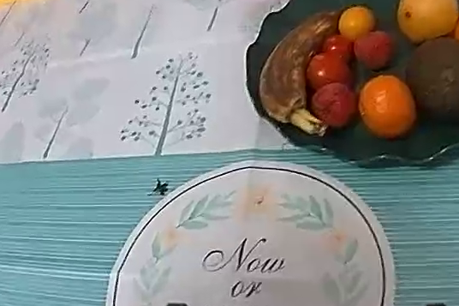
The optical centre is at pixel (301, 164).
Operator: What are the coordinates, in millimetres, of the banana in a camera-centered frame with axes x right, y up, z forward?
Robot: [-15, 87, 400]
